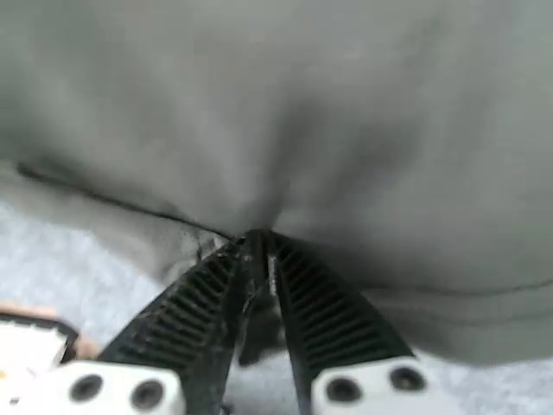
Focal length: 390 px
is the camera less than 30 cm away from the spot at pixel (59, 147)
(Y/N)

Y.

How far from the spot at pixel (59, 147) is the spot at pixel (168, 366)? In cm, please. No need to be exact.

Around 10 cm.

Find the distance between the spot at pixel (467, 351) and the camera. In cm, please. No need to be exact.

Around 16 cm.

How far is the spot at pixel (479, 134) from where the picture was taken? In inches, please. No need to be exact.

Around 4 in.

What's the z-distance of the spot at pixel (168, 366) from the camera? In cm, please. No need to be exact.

Around 8 cm.

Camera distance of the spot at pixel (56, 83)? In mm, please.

Around 129 mm.

